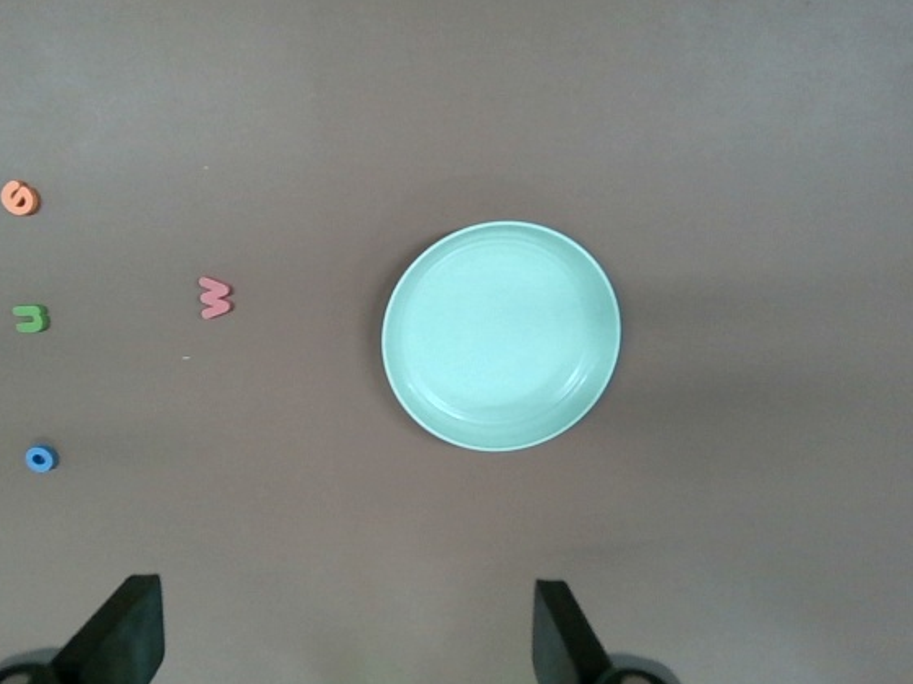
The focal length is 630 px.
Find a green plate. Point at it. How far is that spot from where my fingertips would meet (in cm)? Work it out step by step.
Where the fingertips would meet: pixel (353, 593), depth ≈ 16.4 cm
Green plate: pixel (501, 336), depth ≈ 54.3 cm
Ahead = object depth - fingertip depth = 54.3 - 16.4 = 37.9 cm
Right of the fingertips ≈ 10.2 cm
Down from the fingertips ≈ -8.4 cm
Straight-line distance = √(ahead² + right² + down²) = √(37.9² + 10.2² + (-8.4)²) = 40.1 cm
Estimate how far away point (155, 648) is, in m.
0.147
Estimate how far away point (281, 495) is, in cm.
59.5
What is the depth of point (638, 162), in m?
0.506
